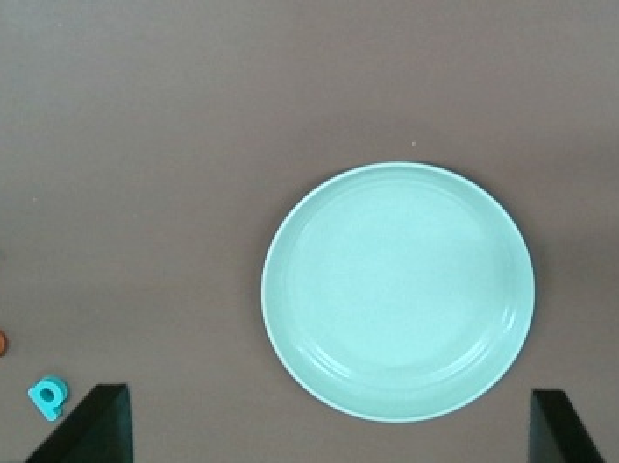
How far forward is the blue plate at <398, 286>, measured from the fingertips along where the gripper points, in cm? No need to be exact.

34 centimeters

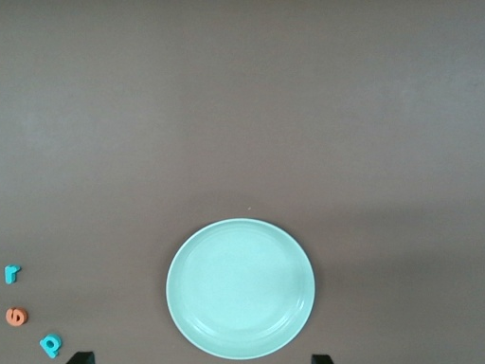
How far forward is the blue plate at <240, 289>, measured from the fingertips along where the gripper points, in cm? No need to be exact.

34 centimeters

